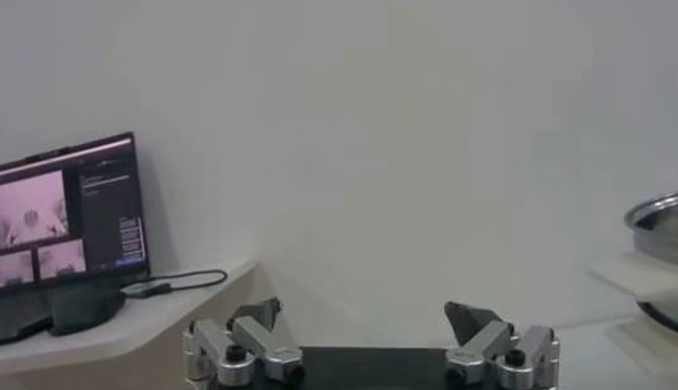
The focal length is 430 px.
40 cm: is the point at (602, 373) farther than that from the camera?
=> yes
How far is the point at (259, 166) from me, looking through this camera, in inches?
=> approximately 29.3 in
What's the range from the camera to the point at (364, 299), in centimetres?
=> approximately 71.3 cm
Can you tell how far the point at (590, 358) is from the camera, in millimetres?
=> approximately 546 mm
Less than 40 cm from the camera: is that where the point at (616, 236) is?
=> no
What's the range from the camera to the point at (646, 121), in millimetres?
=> approximately 612 mm
